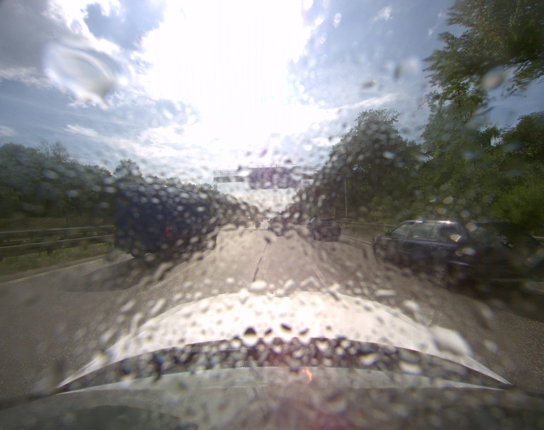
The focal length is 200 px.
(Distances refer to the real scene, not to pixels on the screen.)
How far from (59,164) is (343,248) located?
59.5m

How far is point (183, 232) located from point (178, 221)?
22.2 inches

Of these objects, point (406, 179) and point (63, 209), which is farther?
point (63, 209)

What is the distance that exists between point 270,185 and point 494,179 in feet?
76.5

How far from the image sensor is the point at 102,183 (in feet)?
217

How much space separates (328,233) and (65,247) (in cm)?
1197

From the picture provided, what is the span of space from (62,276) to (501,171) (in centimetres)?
2253

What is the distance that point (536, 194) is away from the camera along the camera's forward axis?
9.99 meters

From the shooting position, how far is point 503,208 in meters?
10.6

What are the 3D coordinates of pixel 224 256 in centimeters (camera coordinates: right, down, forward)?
(-202, 164, 797)

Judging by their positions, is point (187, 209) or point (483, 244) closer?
point (483, 244)

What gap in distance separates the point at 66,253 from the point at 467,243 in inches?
469

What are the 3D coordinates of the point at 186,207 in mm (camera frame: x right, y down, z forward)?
(-3578, -248, 8139)

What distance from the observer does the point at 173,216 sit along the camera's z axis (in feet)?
23.1

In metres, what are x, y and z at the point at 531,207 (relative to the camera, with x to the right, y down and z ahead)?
(12.17, -0.28, 9.67)

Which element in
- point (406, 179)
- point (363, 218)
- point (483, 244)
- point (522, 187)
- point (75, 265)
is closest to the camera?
point (483, 244)

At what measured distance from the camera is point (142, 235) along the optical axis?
647 cm

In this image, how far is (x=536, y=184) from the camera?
10866mm

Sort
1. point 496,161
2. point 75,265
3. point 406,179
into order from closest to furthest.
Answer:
1. point 75,265
2. point 496,161
3. point 406,179

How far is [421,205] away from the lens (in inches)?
697

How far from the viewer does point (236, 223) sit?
1025 inches

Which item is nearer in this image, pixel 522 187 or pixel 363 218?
pixel 522 187

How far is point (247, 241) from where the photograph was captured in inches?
486
